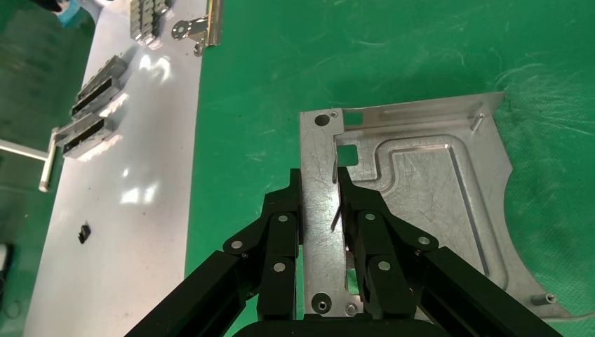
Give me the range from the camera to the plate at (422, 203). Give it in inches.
6.8

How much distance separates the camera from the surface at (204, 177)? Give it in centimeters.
26.6

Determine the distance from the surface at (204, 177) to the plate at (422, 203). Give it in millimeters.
178

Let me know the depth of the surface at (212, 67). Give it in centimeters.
30.5

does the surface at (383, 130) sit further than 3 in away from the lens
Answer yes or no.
Yes

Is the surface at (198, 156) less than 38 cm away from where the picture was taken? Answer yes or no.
Yes

